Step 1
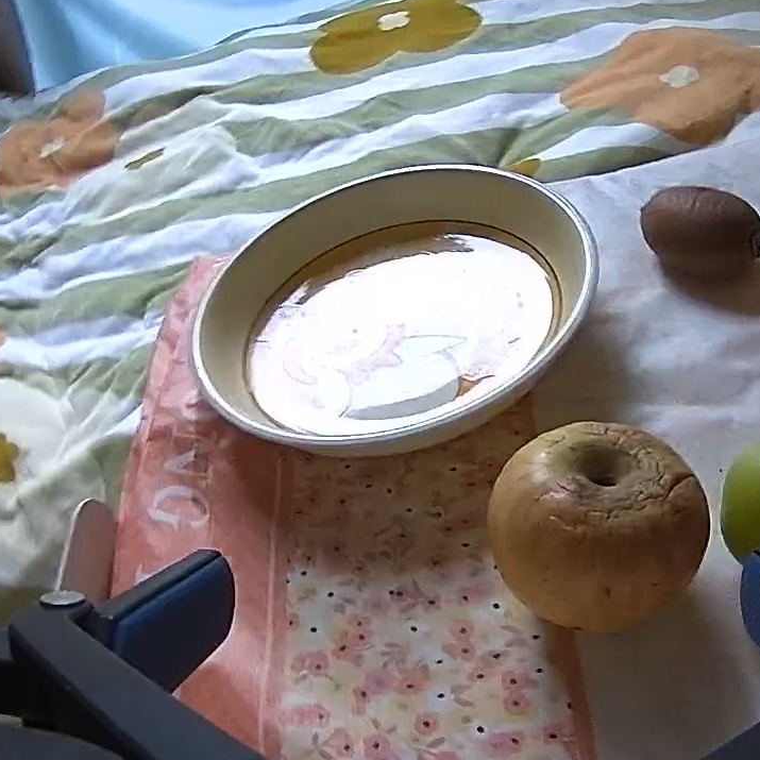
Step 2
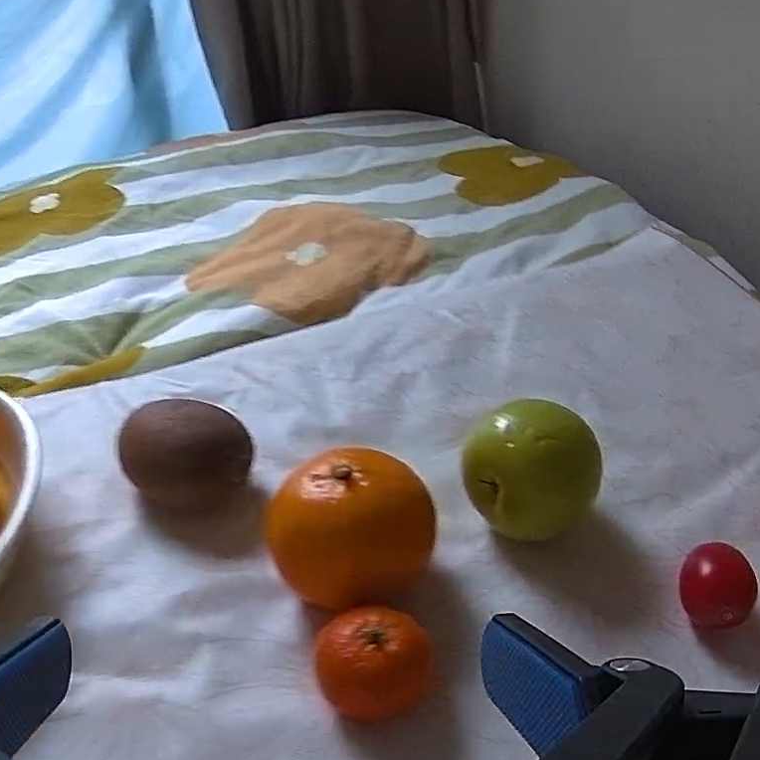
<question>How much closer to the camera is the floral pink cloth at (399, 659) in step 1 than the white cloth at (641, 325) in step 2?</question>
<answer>10.3 cm</answer>
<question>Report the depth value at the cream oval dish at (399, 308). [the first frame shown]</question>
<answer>40.0 cm</answer>
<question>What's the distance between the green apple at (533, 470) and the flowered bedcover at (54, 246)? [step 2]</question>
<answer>88.1 cm</answer>
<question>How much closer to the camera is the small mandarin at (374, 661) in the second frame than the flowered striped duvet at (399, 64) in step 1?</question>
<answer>82.5 cm</answer>
